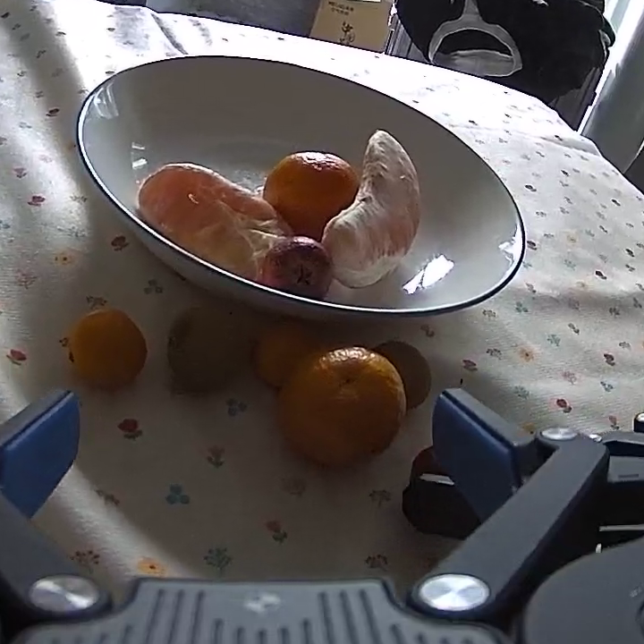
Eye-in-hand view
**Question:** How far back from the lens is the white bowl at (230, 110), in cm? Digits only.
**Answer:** 35.3

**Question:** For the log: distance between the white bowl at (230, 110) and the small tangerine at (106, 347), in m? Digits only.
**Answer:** 0.182

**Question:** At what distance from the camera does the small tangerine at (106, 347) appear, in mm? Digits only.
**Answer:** 207

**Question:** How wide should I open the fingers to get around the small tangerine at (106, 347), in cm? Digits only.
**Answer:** 2.5

